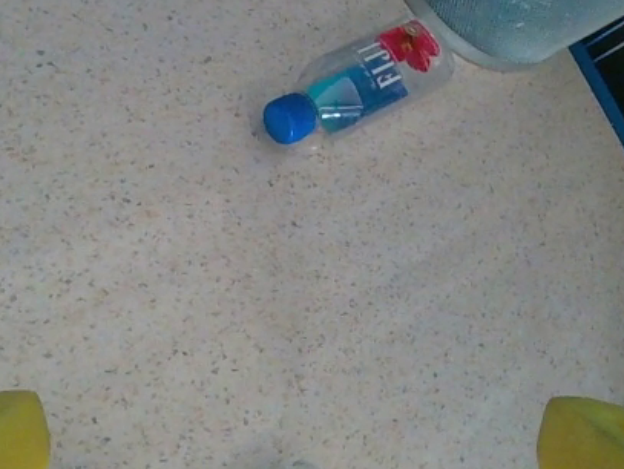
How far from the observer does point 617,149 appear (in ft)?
1.984

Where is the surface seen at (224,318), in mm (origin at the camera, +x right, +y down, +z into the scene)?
(-53, 50, 362)

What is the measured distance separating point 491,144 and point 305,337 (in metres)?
0.252

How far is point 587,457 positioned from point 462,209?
0.410 m

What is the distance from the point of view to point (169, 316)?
34.6 centimetres

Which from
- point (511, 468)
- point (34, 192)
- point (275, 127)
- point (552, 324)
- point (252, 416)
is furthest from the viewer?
point (552, 324)

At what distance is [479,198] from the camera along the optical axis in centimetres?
49.3

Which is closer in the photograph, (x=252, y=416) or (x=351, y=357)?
(x=252, y=416)

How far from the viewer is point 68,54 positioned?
35.8cm

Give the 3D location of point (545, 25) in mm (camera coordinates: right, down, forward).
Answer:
(190, -171, 487)

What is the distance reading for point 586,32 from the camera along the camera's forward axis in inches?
20.12

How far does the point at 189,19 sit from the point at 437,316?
0.906 feet

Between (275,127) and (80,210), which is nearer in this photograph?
(80,210)

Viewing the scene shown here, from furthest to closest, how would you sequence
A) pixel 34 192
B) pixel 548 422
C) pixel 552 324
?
1. pixel 552 324
2. pixel 34 192
3. pixel 548 422

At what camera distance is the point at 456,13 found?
49.1 centimetres

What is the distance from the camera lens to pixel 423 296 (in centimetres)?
43.8

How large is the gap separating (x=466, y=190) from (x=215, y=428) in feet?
0.901

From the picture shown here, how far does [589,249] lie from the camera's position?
540mm

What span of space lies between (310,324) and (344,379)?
41 millimetres

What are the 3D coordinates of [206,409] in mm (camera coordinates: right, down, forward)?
(-61, 100, 342)

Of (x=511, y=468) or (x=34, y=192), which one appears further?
(x=511, y=468)

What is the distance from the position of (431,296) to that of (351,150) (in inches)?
4.78

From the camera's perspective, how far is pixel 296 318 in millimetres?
385
